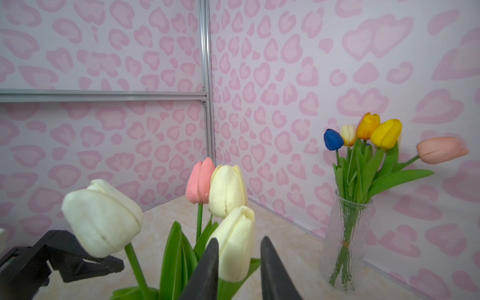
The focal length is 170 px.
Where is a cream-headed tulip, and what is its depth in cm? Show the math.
Location: (227, 196)
Edges: (209, 191), (246, 191)
Apparent span = 246 − 209 = 37 px
Real span ≈ 3.2 cm
Distance from the camera = focal length × real span / apparent span = 170 × 3.2 / 37 = 14.7 cm
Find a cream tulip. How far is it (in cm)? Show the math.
Location: (104, 217)
Edges: (88, 186), (122, 249)
Apparent span = √((122 − 88)² + (249 − 186)²) = 72 px
Real span ≈ 4.1 cm
Distance from the camera = focal length × real span / apparent span = 170 × 4.1 / 72 = 9.7 cm
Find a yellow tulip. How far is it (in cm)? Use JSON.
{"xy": [385, 134], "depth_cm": 26.2}
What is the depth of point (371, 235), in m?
0.43
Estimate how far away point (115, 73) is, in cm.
55.8
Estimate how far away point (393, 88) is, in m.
0.35
